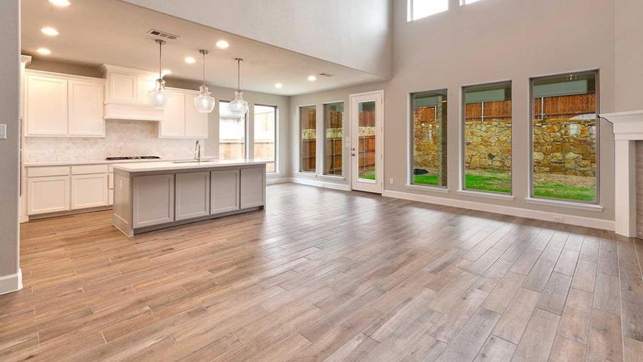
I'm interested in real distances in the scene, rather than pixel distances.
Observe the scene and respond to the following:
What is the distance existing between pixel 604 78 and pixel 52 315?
6614 millimetres

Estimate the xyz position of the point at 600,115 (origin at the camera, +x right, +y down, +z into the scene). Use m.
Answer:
(3.72, -0.87, 4.22)

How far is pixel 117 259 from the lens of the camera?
334 cm

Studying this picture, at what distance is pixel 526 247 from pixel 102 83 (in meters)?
7.21

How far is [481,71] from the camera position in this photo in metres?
5.68

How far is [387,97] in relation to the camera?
720 centimetres

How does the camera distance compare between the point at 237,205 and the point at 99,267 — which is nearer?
the point at 99,267

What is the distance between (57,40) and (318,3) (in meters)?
3.88

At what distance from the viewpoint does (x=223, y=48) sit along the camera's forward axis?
4899mm

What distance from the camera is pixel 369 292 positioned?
253 centimetres

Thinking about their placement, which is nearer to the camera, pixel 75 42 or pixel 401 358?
pixel 401 358

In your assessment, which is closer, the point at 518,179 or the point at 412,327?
the point at 412,327

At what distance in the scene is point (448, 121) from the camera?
6137mm

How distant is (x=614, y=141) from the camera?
14.2 ft

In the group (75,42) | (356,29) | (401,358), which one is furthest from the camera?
(356,29)

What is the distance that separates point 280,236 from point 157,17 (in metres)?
2.95

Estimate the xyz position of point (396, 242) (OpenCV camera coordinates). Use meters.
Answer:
(0.91, 0.73, 3.83)

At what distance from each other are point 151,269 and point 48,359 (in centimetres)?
130

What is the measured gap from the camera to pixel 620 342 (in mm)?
1829

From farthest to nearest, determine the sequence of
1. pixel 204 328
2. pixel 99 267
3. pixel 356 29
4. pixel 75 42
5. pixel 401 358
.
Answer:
pixel 356 29, pixel 75 42, pixel 99 267, pixel 204 328, pixel 401 358

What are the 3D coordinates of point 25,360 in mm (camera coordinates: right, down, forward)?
(-1585, 963, 1761)

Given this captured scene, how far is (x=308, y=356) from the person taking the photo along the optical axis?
5.79 feet

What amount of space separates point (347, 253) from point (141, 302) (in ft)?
6.31
